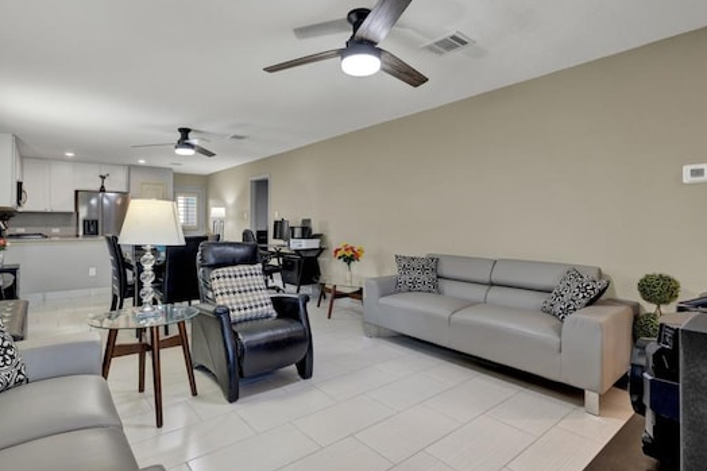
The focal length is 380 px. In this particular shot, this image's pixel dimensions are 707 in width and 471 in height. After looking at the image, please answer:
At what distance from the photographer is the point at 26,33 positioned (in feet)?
8.35

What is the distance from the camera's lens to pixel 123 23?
2449 mm

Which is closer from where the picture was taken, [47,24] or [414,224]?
[47,24]

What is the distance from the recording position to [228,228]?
924cm

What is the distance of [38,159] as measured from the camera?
7367mm

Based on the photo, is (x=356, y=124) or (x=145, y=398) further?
(x=356, y=124)

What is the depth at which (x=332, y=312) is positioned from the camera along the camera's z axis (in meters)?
5.16

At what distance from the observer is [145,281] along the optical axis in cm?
262

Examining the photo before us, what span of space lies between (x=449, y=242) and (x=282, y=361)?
2414 millimetres

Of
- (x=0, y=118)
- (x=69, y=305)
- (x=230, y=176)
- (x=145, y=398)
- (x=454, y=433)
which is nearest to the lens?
(x=454, y=433)

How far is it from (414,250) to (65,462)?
3.99 meters

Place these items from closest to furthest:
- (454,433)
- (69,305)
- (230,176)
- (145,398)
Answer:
(454,433) < (145,398) < (69,305) < (230,176)

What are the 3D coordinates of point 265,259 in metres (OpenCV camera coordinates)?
(-1.43, 0.38, 6.15)

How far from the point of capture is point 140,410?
253 centimetres

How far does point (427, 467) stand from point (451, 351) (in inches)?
70.4

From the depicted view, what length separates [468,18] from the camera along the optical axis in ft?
8.07

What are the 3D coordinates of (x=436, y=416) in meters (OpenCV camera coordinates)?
(0.53, 1.14, 2.49)

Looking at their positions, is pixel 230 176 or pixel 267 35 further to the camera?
pixel 230 176

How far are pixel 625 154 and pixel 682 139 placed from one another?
0.35 m

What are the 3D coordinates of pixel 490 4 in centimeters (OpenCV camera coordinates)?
(85, -144, 231)

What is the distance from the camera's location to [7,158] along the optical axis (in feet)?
17.7

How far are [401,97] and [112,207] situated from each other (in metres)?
6.93

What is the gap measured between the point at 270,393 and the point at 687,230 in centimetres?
325
